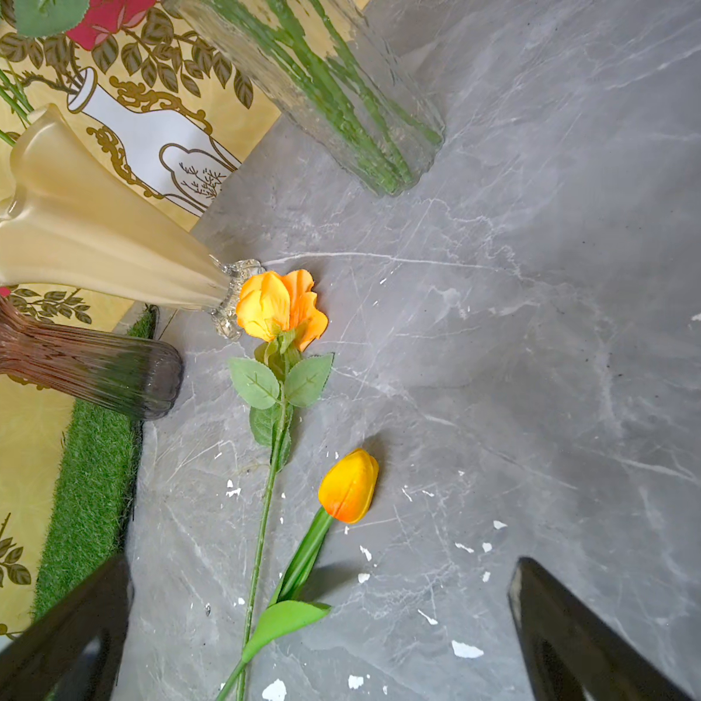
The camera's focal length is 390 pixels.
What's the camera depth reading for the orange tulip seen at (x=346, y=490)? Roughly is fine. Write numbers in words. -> twenty-five centimetres
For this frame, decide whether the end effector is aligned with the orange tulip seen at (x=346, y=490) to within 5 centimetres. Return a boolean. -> false
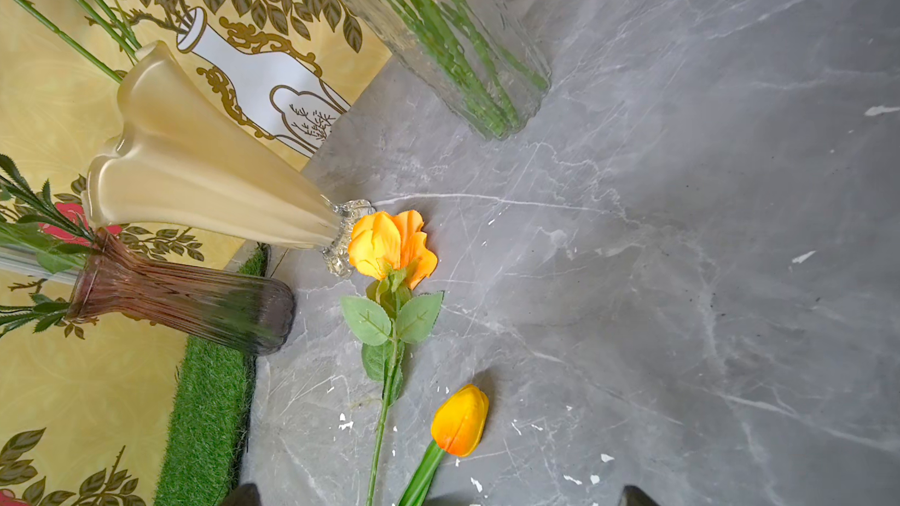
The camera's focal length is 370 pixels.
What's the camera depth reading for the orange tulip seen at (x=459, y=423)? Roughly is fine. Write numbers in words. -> twenty-four centimetres
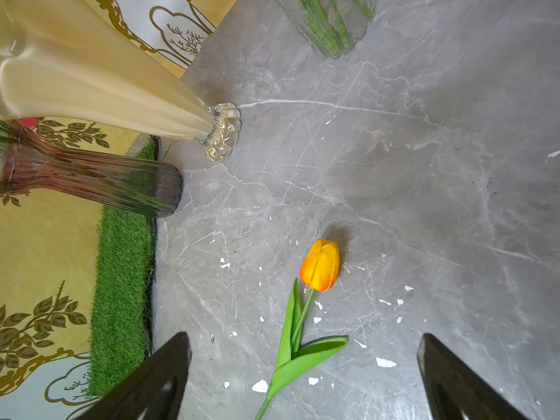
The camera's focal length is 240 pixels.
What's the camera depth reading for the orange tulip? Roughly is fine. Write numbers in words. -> twenty-one centimetres
